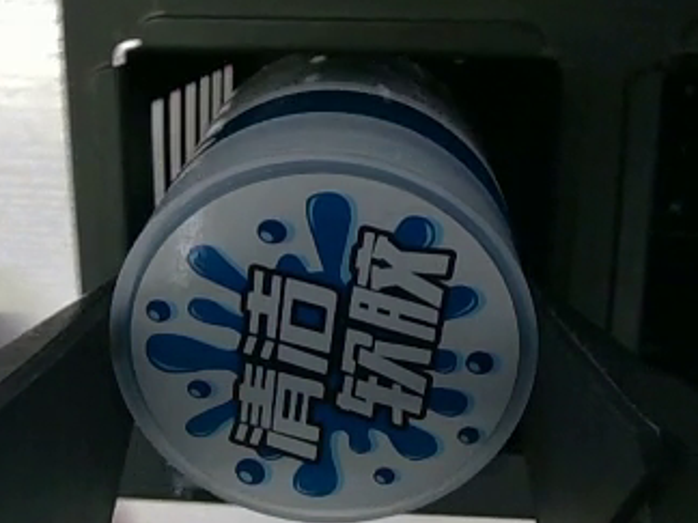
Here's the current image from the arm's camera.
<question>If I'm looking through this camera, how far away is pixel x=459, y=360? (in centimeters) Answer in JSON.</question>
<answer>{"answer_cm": 11.8}</answer>
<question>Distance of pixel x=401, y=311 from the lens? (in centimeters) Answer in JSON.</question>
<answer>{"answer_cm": 11.5}</answer>
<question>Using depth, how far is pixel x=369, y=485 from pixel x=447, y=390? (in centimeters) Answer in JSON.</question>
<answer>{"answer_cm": 1.9}</answer>
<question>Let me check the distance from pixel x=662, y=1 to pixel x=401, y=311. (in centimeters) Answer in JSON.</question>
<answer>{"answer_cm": 6.9}</answer>
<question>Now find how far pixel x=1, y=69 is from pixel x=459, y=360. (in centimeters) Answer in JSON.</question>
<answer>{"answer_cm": 22.1}</answer>
